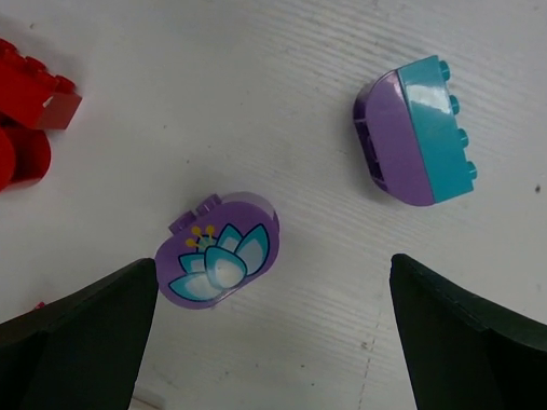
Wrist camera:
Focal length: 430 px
The gripper is over the red lego near (1,98) and must go to the teal lego near (442,141). Which way across the image should it move, right or left?
right

Horizontally speaking, is the red lego near (1,98) between the teal lego near (442,141) and the right edge of the image?
no

Would a small move of the gripper to the camera's right take it farther from the purple lego near (383,121)?
no

